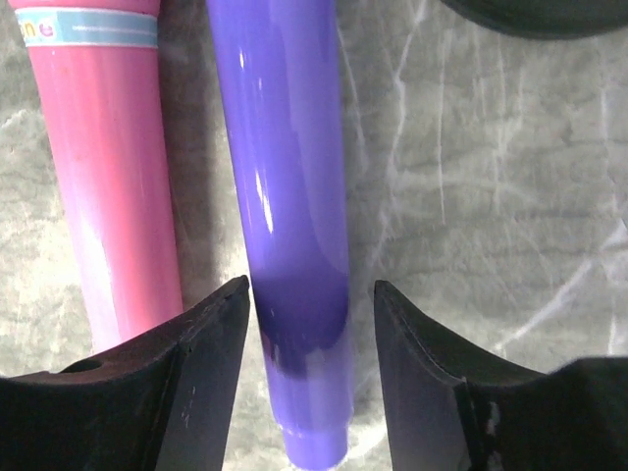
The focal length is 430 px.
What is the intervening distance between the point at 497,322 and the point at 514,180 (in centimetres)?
5.2

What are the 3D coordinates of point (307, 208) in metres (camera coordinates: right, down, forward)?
(-0.002, -0.007, 0.118)

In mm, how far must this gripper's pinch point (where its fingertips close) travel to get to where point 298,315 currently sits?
21

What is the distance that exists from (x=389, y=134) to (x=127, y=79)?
82 millimetres

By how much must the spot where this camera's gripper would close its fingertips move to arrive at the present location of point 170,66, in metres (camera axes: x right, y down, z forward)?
(-0.049, -0.077, 0.000)

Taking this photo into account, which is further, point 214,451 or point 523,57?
point 523,57

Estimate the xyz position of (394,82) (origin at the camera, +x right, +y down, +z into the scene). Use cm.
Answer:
(2.6, -4.9, 13.5)

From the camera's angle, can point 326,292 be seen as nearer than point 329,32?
No

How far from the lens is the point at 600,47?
12.0cm

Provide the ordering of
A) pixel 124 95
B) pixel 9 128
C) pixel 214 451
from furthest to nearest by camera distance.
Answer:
pixel 9 128 > pixel 124 95 > pixel 214 451

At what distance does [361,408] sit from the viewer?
0.176 meters

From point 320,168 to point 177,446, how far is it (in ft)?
0.241

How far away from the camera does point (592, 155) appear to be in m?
0.129

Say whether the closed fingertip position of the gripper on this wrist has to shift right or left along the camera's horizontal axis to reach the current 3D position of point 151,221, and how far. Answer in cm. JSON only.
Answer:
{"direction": "left", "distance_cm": 5.2}

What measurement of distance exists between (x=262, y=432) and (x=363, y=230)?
0.347ft

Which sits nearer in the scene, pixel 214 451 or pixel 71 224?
pixel 214 451

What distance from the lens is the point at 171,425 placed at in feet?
0.246

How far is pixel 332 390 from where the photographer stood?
0.466ft

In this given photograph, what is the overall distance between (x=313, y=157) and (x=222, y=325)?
0.164ft

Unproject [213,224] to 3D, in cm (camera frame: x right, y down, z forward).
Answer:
(-3.8, -0.4, 16.4)

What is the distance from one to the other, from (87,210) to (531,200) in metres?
0.142

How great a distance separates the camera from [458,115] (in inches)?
5.26

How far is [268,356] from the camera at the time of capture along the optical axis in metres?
0.143

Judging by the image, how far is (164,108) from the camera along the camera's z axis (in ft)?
0.507

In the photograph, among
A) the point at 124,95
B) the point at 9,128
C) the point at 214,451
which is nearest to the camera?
the point at 214,451

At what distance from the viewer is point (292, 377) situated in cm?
13.9

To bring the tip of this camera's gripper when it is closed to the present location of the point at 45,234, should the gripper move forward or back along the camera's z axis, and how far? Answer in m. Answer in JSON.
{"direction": "forward", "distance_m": 0.034}
